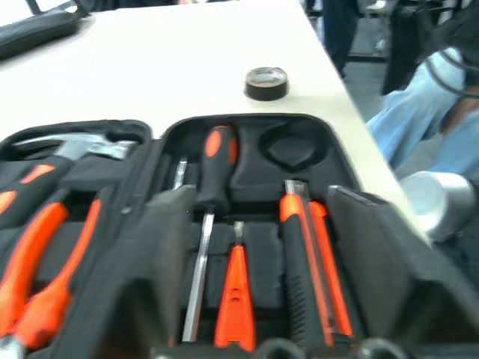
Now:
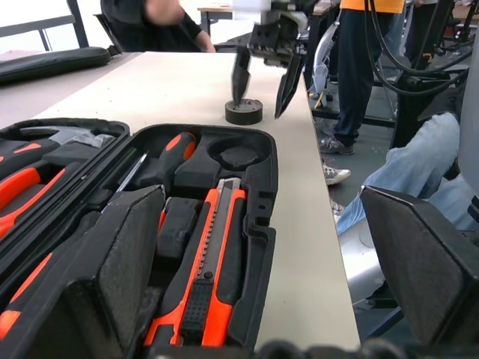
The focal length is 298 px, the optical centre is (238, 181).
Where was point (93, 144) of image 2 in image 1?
[114, 155]
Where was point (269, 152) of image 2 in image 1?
[328, 143]
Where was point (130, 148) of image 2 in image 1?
[163, 157]
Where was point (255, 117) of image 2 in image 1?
[283, 90]
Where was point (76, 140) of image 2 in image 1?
[91, 152]
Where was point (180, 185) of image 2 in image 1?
[242, 201]
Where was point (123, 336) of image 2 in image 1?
on the gripper
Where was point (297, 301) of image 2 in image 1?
hidden
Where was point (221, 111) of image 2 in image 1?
[239, 85]
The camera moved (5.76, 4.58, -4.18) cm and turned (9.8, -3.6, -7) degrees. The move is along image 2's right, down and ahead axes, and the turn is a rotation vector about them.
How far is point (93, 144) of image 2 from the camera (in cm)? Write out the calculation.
Match in image 1: (114, 155)
Lens distortion: small
Corrected for the turn = (114, 155) rotated by (-9.8, 3.6, 7) degrees = (137, 193)
Disparity in y = 193 - 144 = 49 px
Pixels from centre = 193 - 181 = 12 px
Depth = (focal length * move down - pixels from centre * move ahead) / disparity = (298 * 4.58 - 12 * (-4.18)) / 49 = (1364.84 - (-50.16)) / 49 = 1415 / 49 = 28.9 cm
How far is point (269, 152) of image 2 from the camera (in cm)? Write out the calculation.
Match in image 1: (328, 143)
Lens distortion: small
Corrected for the turn = (328, 143) rotated by (-9.8, 3.6, 7) degrees = (349, 206)
Disparity in x = 349 - 269 = 80 px
Pixels from centre = 349 - 238 = 111 px
Depth = (focal length * move right - pixels from centre * move ahead) / disparity = (298 * 5.76 - 111 * (-4.18)) / 80 = (1716.48 - (-463.98)) / 80 = 2180.46 / 80 = 27.3 cm
